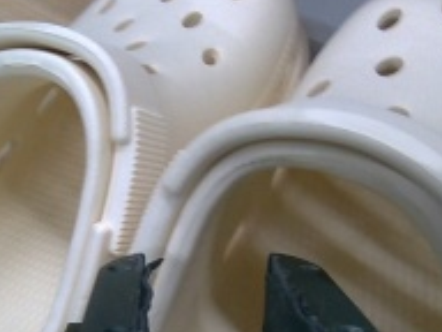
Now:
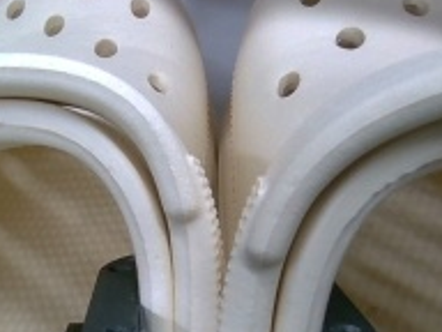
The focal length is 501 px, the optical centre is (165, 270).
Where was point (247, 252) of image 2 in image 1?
moved
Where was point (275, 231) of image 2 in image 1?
moved
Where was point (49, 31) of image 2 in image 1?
out of view
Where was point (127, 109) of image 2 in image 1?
moved
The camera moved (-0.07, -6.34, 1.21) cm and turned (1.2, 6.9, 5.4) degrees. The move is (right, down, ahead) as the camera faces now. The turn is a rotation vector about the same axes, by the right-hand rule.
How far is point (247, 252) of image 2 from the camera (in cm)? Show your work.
Same point in image 1: it moved, so can't triangulate
Depth ~ 7.3 cm
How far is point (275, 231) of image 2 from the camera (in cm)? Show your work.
Same point in image 1: it moved, so can't triangulate
Depth ~ 7.0 cm
